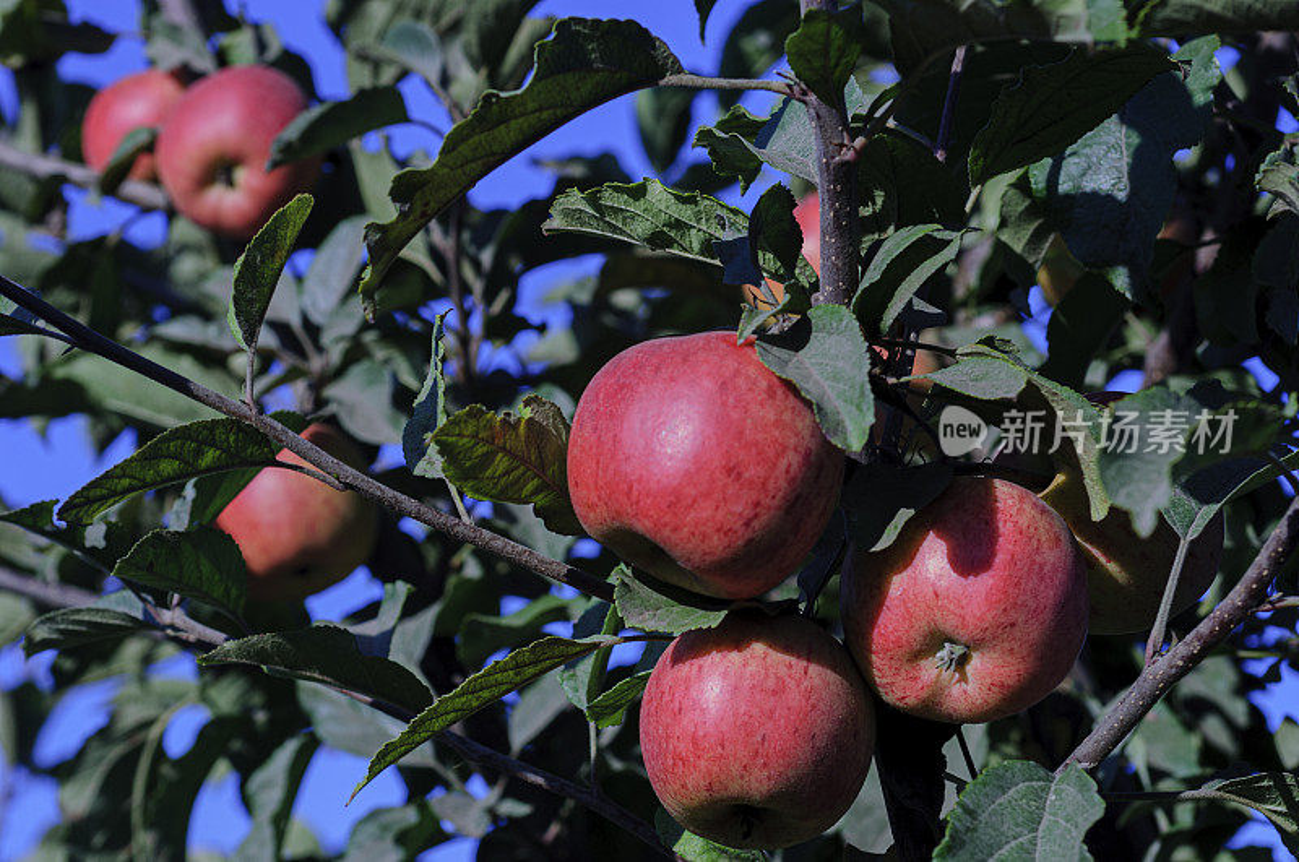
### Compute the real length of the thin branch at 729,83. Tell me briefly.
4.0 cm end to end.

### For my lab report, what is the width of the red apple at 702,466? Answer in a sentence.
It's about 7.7 cm across.

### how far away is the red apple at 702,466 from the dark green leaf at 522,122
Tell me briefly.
roughly 10.9 cm

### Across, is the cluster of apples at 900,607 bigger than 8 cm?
Yes

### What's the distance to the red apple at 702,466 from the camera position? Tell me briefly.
Roughly 53.6 cm from the viewpoint.

